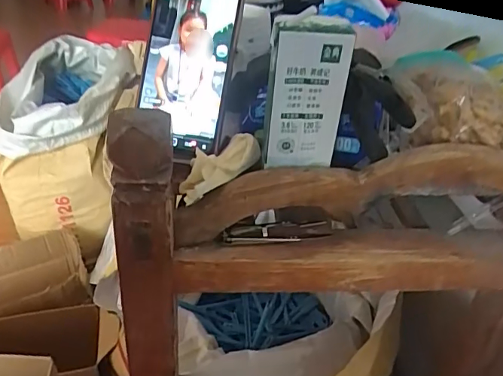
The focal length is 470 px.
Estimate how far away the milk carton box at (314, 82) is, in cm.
36.7
